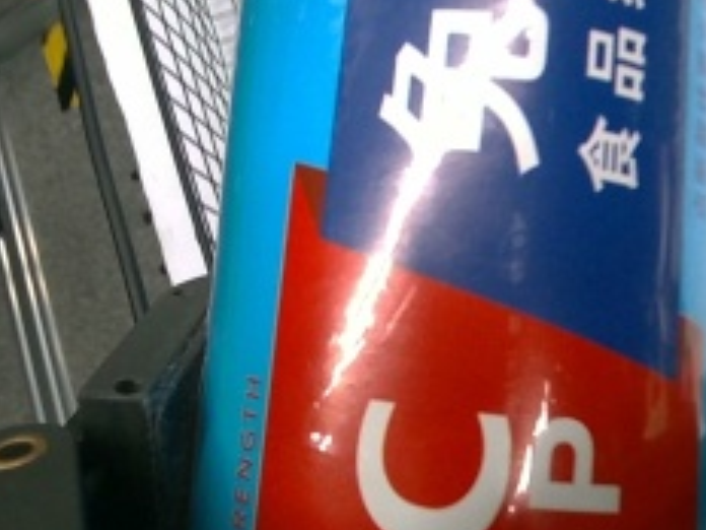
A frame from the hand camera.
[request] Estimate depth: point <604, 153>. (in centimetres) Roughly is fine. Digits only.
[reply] 6
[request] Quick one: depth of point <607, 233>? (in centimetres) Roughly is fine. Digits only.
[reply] 6
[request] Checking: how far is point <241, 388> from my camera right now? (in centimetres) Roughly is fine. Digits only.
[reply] 7
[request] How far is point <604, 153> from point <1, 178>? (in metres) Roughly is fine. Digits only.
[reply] 1.42
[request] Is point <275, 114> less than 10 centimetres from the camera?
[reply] Yes
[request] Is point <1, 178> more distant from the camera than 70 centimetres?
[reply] Yes
